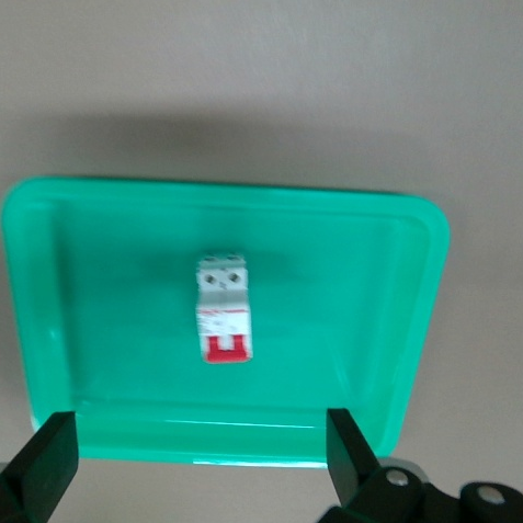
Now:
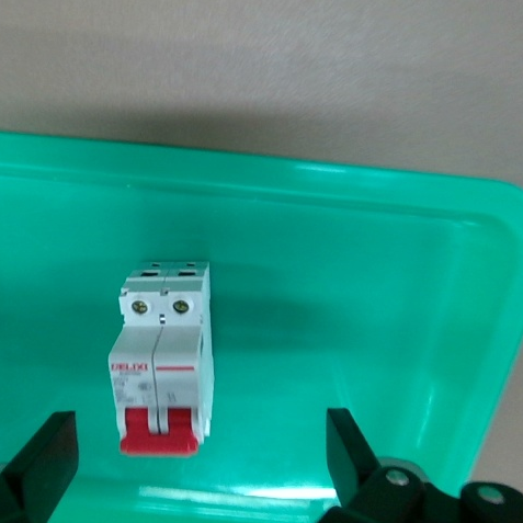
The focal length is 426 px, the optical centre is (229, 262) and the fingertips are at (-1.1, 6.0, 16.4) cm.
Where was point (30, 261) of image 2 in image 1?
[129, 256]
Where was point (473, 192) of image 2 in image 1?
[401, 203]
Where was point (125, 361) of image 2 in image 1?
[206, 308]
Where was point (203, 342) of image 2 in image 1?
[247, 299]
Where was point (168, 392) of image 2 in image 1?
[232, 326]
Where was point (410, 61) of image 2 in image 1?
[366, 126]
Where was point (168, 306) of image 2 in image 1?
[226, 277]
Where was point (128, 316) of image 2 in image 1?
[202, 284]
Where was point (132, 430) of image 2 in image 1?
[211, 348]
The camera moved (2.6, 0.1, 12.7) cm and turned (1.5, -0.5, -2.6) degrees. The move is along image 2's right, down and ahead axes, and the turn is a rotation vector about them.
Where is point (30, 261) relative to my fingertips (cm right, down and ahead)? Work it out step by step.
Match in image 1: (129, 256)
Lens distortion: small
With the camera's turn undone = (129, 256) rotated by (-1.5, 0.5, 2.6) degrees = (133, 263)
Disparity in x = 133 - 30 = 103 px
Pixels from centre = 133 - 229 = -96 px
Depth = (focal length · move right - pixels from centre · move ahead) / disparity = (426 · 2.6 - (-96) · 12.7) / 103 = (1107.6 - (-1219.2)) / 103 = 2326.8 / 103 = 22.6 cm
Right of the camera ≈ -10.7 cm
Down from the camera ≈ -0.1 cm
Offset = (right, down, depth) - fingertips = (-10.7, -0.1, 22.6) - (-1.1, 6.0, 16.4) = (-9.6, -6.1, 6.2) cm
Between the fingers? no
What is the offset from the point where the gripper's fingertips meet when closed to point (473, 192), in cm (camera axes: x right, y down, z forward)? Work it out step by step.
Match in image 1: (401, 203)
Lens distortion: small
With the camera's turn undone = (401, 203) rotated by (-1.5, 0.5, 2.6) degrees = (407, 222)
Disparity in x = 407 - 473 = -66 px
Pixels from centre = 407 - 229 = 178 px
Depth = (focal length · move right - pixels from centre · move ahead) / disparity = (426 · 2.6 - 178 · 12.7) / (-66) = (1107.6 - 2260.6) / (-66) = -1153 / (-66) = 17.5 cm
Right of the camera = (x - centre x) · depth / focal length = (473 - 229) · 17.5 / 426 = 10.0 cm
Down from the camera = (y - centre y) · depth / focal length = (192 - 262) · 17.5 / 426 = -2.9 cm
Offset = (right, down, depth) - fingertips = (10.0, -2.9, 17.5) - (-1.1, 6.0, 16.4) = (11.1, -8.9, 1.1) cm
Between the fingers? no
